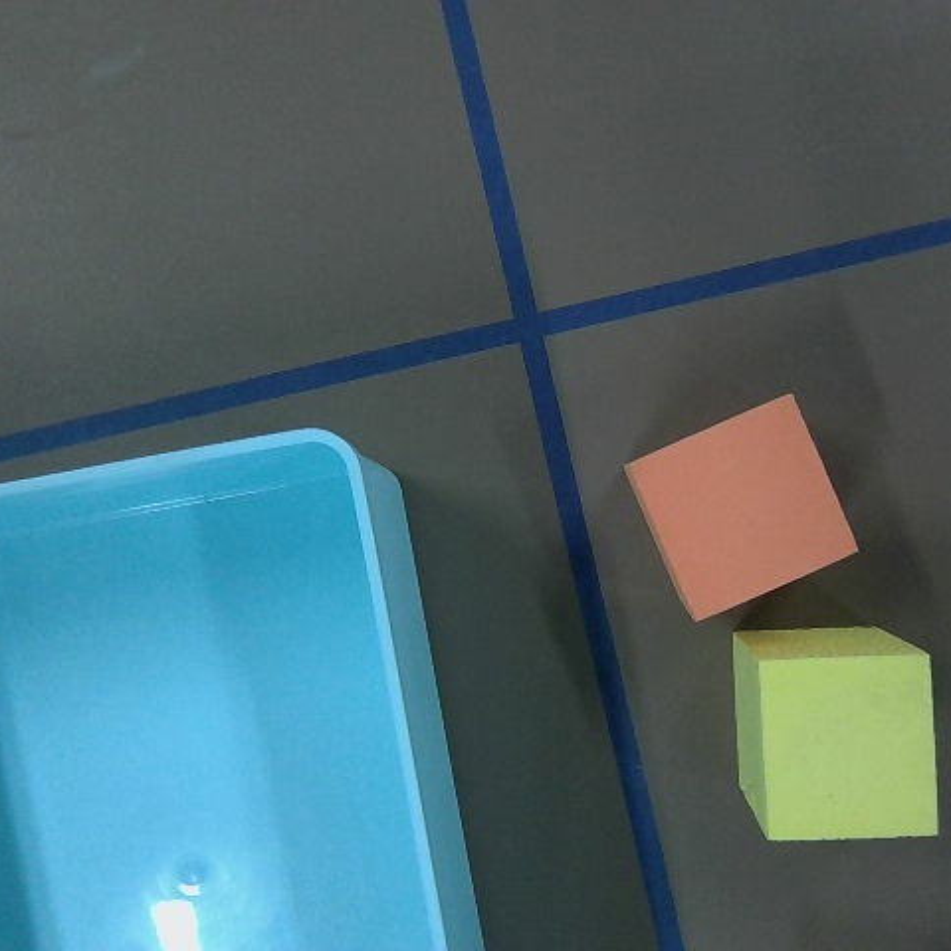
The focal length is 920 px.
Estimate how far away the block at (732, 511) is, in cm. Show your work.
Actual span ≈ 6.4 cm
Endpoints: (658, 544), (825, 471)
Apparent span = √((825 − 658)² + (544 − 471)²) = 182 px
Distance from the camera = focal length × actual span ÷ apparent span = 920 × 6.4 ÷ 182 = 32.4 cm
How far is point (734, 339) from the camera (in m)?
0.381
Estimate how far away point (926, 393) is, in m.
0.381
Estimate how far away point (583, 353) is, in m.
0.381
